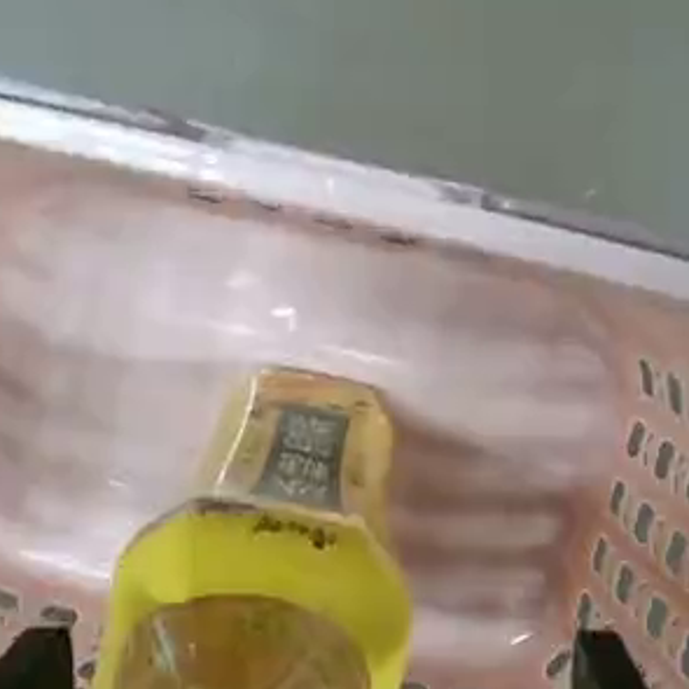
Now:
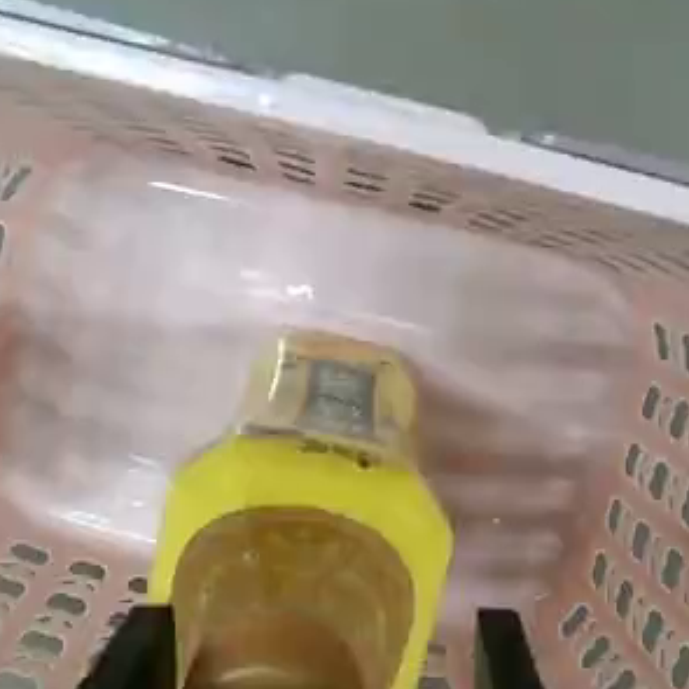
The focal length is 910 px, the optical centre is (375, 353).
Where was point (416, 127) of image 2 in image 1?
[368, 192]
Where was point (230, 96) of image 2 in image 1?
[172, 161]
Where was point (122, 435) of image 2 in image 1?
[93, 473]
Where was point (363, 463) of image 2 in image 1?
[319, 542]
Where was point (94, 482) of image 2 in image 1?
[65, 522]
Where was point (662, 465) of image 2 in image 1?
[646, 507]
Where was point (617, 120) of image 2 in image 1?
[600, 146]
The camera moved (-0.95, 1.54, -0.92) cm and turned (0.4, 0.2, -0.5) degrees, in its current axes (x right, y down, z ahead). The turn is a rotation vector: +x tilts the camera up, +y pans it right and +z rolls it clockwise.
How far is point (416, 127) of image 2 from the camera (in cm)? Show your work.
Same point in image 1: (368, 192)
Lens distortion: small
With the camera's turn undone = (368, 192) rotated by (-0.4, -0.2, 0.5) degrees = (366, 198)
Disparity in y = 198 - 127 = 71 px
Pixels from centre = 198 - 353 = -155 px
Depth = (focal length × move down - pixels from centre × move ahead) / disparity = (910 × 1.54 - (-155) × (-0.92)) / 71 = (1401.4 - 142.6) / 71 = 1258.8 / 71 = 17.7 cm
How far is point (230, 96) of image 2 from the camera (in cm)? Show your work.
Same point in image 1: (172, 161)
Lens distortion: small
With the camera's turn undone = (172, 161) rotated by (-0.4, -0.2, 0.5) degrees = (171, 166)
Disparity in y = 166 - 96 = 70 px
Pixels from centre = 166 - 353 = -187 px
Depth = (focal length × move down - pixels from centre × move ahead) / disparity = (910 × 1.54 - (-187) × (-0.92)) / 70 = (1401.4 - 172.04) / 70 = 1229.36 / 70 = 17.6 cm
